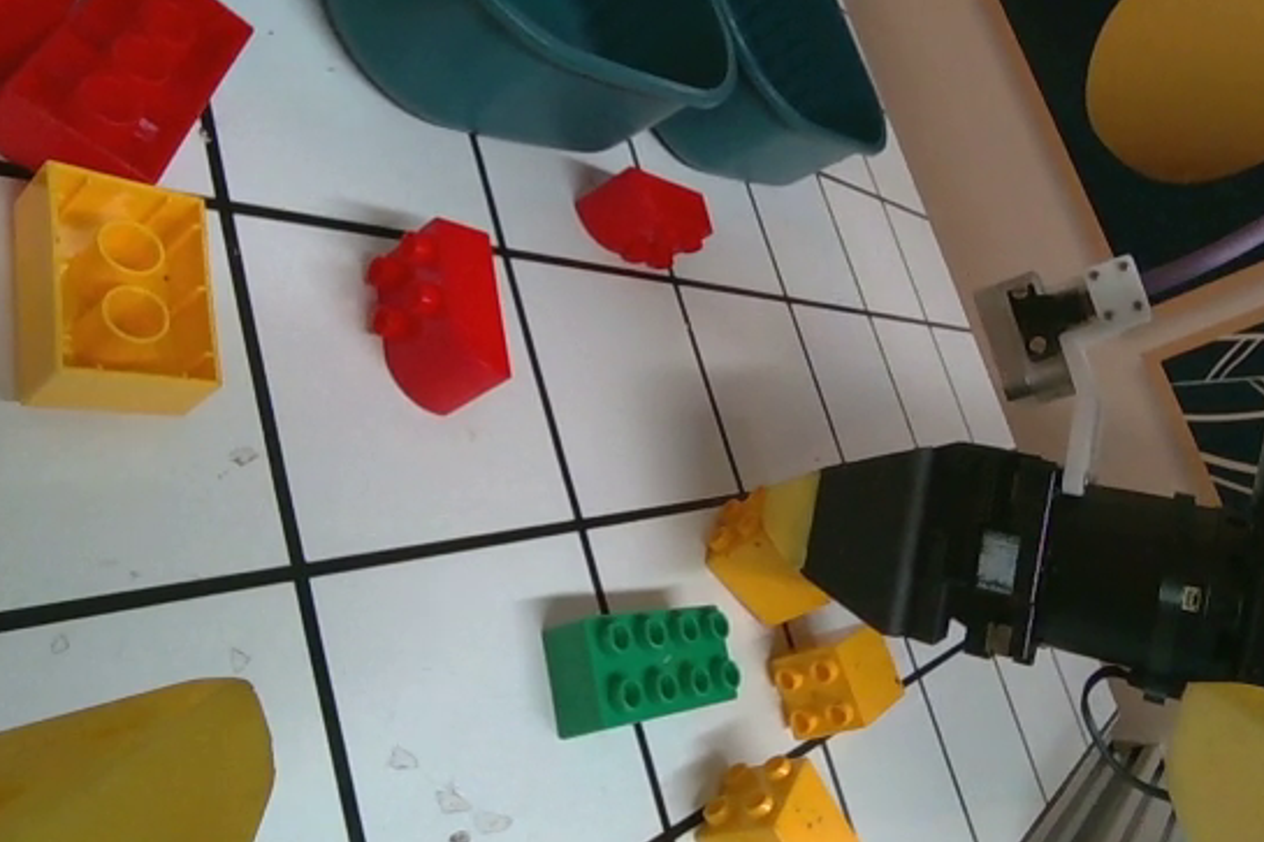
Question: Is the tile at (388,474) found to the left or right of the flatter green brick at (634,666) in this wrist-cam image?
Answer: left

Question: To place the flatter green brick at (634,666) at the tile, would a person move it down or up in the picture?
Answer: up

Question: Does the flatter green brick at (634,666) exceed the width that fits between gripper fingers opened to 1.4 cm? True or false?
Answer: true

